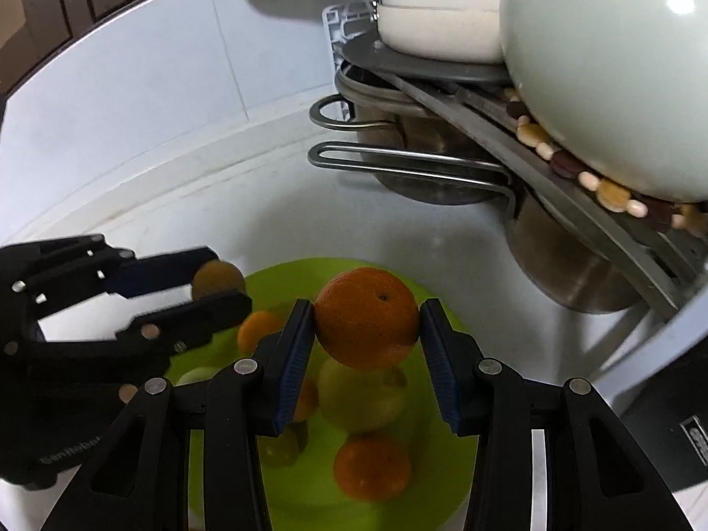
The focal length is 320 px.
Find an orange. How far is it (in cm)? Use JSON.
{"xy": [366, 318], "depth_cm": 10.5}
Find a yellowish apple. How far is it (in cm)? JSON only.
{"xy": [363, 397], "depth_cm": 13.9}
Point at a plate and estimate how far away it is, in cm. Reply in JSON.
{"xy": [444, 484], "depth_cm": 12.2}
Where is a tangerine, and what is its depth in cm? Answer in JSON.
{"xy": [373, 466], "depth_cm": 11.8}
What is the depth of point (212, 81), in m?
0.321
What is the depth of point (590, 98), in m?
0.086
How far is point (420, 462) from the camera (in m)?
0.137
